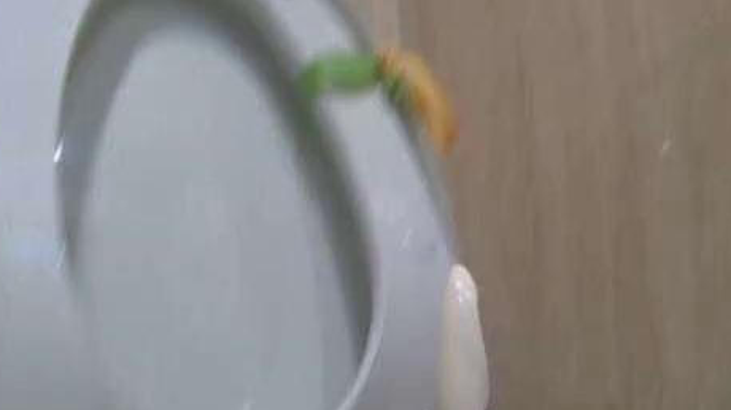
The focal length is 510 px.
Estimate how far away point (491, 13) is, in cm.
81.0
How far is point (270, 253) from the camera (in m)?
0.40
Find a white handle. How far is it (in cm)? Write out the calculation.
Pixel: (461, 348)
Edges: (437, 383), (487, 387)
Apparent size = √((487 − 437)² + (387 − 383)²) = 50 px
Real size ≈ 1.9 cm
Depth = focal length × real size / apparent size = 510 × 1.9 / 50 = 19.4 cm
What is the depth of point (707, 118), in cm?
57.5
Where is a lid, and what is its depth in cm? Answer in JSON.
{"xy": [21, 309], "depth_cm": 22.8}
